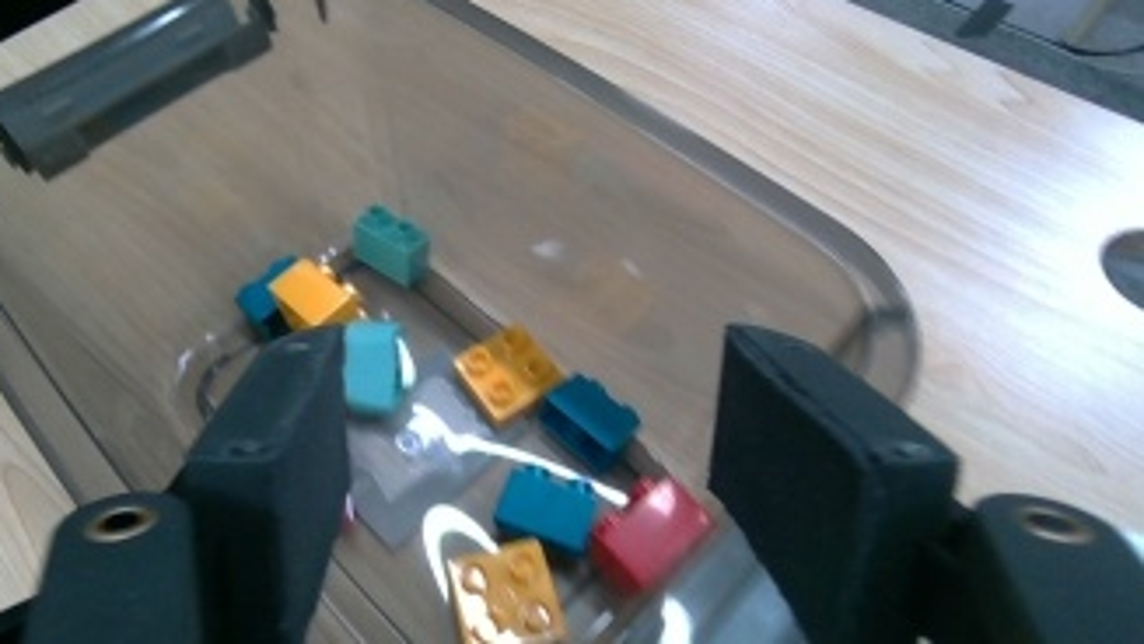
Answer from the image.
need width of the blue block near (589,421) about 0.032 metres
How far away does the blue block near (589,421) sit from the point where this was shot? about 0.275 metres
